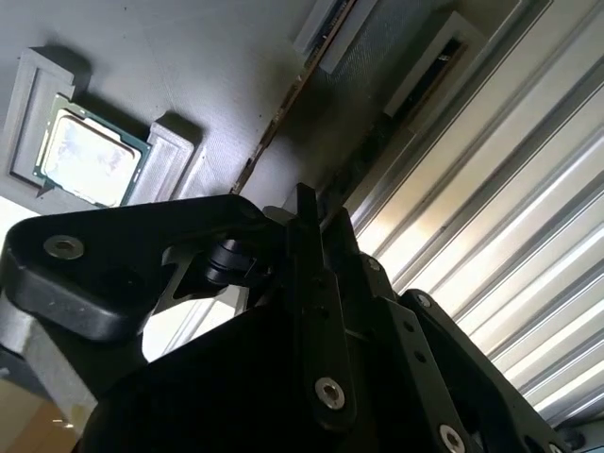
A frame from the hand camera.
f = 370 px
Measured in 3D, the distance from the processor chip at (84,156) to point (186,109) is 4.3 cm.
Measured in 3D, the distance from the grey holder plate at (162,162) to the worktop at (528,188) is 16.1 cm.
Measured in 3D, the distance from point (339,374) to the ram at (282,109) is 10.9 cm.
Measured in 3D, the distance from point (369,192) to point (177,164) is 8.2 cm.
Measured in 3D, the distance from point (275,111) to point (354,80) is 3.3 cm.
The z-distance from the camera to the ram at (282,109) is 14.7 cm.
